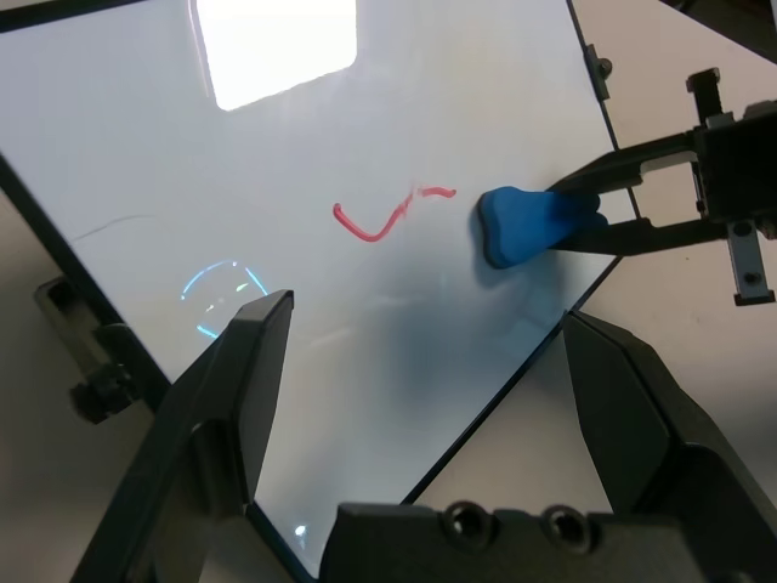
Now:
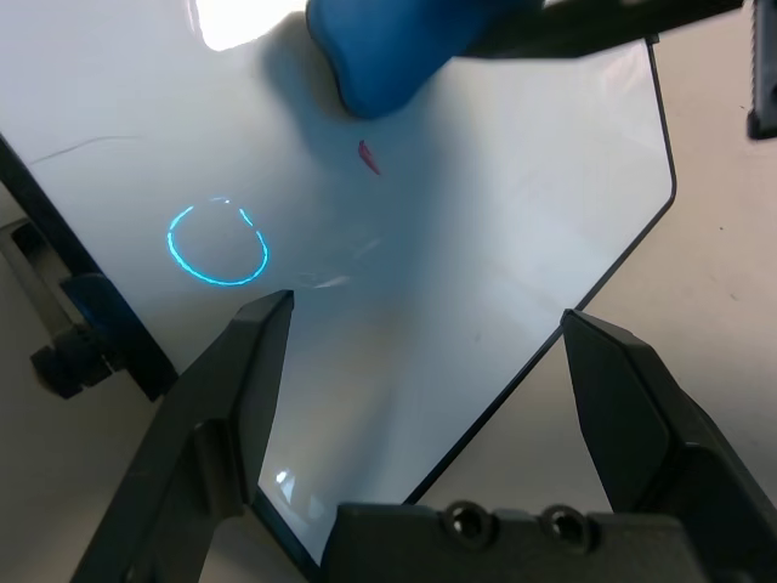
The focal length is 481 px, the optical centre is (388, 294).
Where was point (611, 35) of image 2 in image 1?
moved
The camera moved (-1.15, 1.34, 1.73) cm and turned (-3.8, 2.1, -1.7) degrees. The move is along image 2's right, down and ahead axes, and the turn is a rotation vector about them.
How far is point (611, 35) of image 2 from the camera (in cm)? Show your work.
Same point in image 1: it moved, so can't triangulate
Depth ~ 14.6 cm
